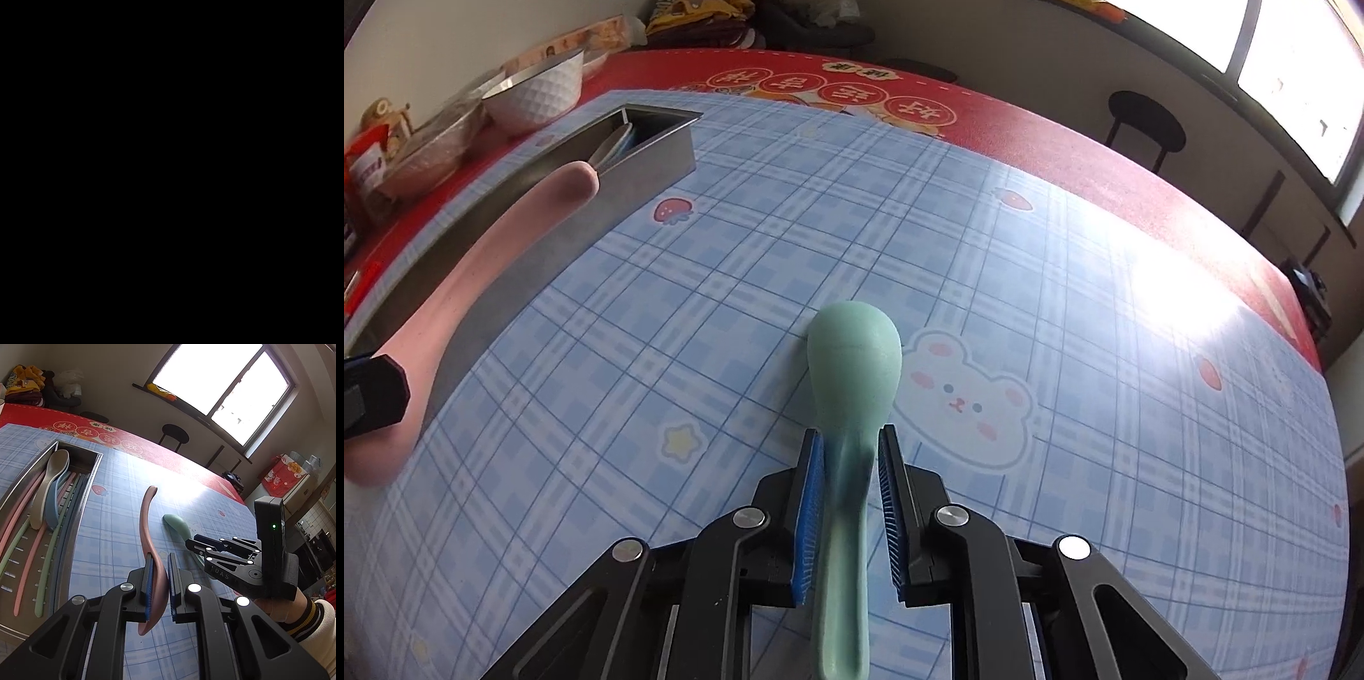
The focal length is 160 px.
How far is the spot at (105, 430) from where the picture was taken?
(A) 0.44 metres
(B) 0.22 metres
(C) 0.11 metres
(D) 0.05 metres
A
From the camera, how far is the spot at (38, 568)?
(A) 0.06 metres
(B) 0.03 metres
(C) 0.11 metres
C
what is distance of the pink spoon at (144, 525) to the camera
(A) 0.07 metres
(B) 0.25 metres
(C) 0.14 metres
C
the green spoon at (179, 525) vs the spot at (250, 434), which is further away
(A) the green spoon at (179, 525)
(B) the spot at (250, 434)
B
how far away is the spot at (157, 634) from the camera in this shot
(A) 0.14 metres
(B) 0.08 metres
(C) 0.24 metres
A
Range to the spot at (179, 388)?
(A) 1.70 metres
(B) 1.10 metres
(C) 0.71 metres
B
